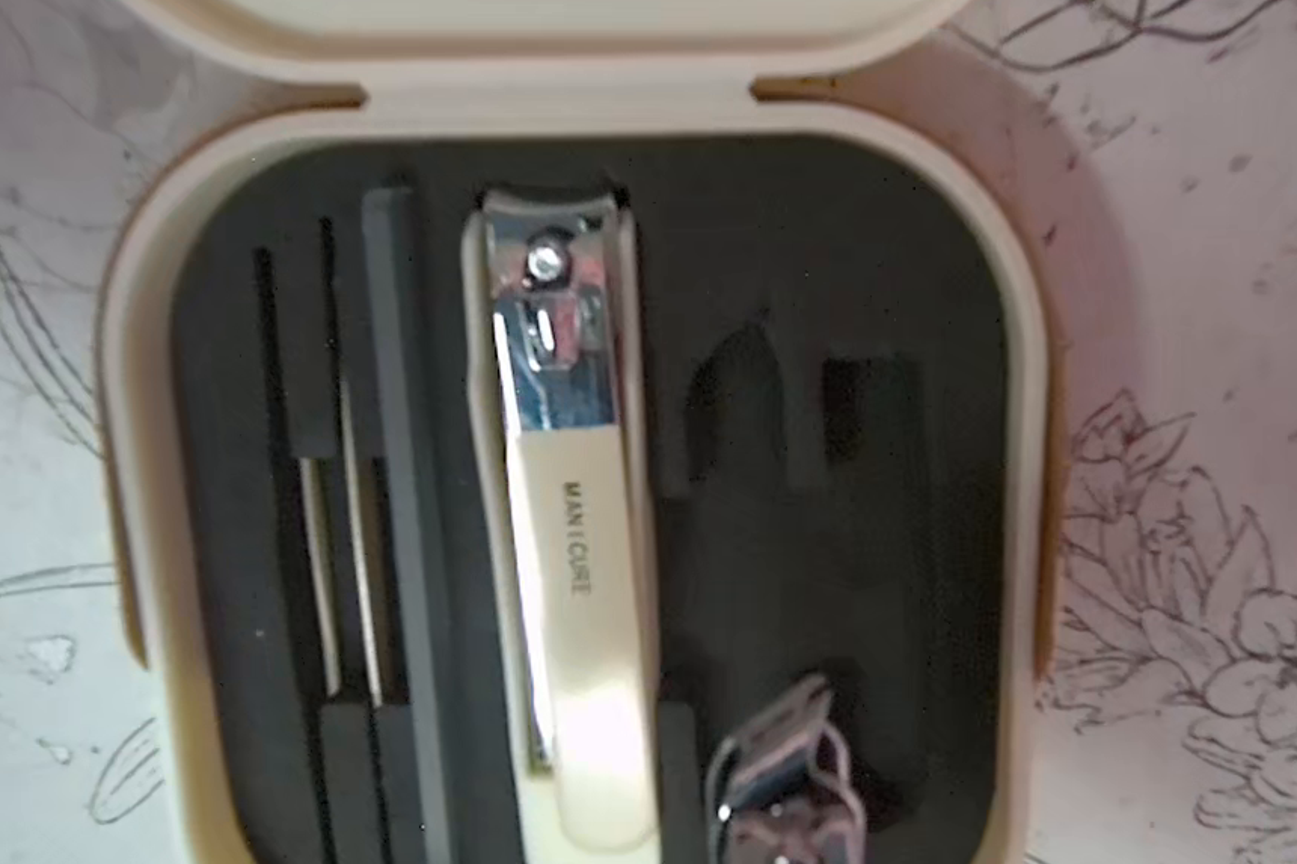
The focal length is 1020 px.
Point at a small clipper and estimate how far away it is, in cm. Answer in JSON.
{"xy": [549, 255], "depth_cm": 11.2}
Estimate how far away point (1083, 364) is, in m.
0.132
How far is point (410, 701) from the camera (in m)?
0.128
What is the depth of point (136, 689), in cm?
14.2
